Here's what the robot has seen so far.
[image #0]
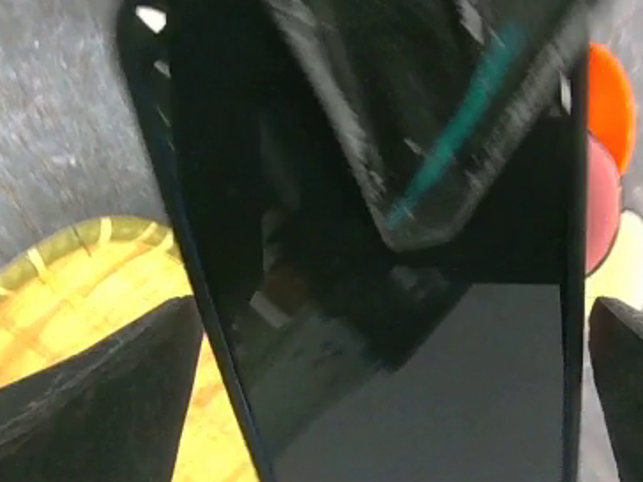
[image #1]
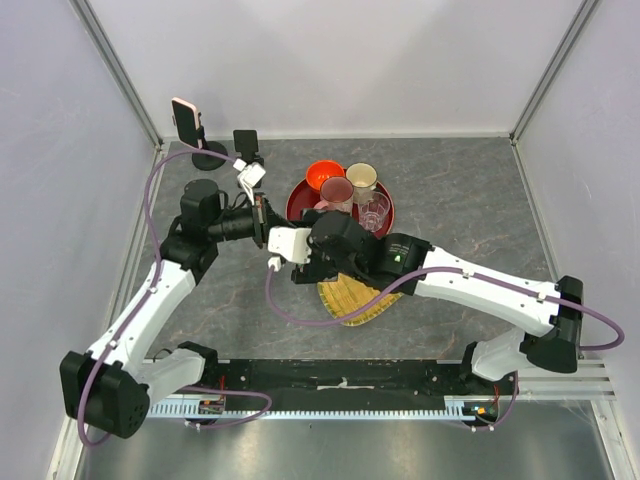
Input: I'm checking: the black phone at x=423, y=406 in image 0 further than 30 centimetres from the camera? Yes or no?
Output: no
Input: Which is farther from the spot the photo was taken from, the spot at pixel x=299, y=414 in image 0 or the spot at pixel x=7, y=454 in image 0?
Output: the spot at pixel x=299, y=414 in image 0
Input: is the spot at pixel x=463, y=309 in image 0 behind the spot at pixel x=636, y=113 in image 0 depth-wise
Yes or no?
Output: no
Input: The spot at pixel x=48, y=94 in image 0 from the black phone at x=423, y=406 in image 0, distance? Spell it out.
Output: twenty-seven centimetres
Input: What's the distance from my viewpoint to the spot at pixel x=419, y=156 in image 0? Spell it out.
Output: eleven centimetres
